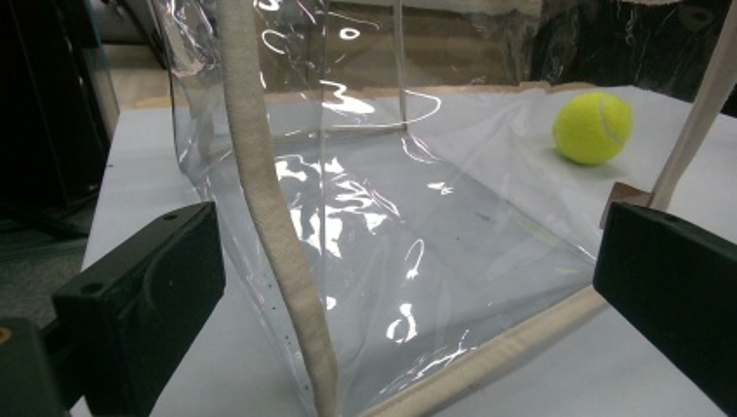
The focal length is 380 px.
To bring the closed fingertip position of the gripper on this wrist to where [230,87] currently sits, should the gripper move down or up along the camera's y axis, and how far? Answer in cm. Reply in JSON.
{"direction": "up", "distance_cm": 3.4}

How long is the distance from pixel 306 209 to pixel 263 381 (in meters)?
0.120

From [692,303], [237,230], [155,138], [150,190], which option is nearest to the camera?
[692,303]

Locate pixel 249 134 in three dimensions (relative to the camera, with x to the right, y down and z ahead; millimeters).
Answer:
(-33, -20, 104)

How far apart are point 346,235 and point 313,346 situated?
129mm

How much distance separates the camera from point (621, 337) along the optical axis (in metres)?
0.192

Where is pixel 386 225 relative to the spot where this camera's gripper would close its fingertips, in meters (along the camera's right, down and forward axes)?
(0.002, 0.009, 0.143)

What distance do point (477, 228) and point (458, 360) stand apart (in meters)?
0.115

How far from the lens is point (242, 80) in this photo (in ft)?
0.328

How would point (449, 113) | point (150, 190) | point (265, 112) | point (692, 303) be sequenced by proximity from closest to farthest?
point (692, 303)
point (265, 112)
point (150, 190)
point (449, 113)

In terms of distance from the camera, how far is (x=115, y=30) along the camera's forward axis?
7.378 feet

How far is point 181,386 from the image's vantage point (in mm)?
160

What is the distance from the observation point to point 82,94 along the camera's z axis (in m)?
1.263

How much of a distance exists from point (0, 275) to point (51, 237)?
0.187 metres

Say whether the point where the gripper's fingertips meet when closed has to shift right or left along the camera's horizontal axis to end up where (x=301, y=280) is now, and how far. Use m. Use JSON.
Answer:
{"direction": "left", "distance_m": 0.030}

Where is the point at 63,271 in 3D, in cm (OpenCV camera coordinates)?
(-96.2, 19.9, 117.9)

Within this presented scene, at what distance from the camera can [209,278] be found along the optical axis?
83 millimetres

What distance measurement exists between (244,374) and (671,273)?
15.9 centimetres

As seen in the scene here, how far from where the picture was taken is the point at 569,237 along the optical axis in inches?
10.42

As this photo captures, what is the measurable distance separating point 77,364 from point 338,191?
230 millimetres

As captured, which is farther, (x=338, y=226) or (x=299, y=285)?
(x=338, y=226)

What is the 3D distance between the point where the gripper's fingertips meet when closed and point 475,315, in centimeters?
11.2

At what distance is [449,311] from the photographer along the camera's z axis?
19.8 centimetres

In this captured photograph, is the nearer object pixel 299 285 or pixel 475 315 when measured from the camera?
pixel 299 285

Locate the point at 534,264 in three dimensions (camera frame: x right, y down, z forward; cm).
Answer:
(10.4, 3.5, 23.5)

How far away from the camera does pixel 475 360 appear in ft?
0.548
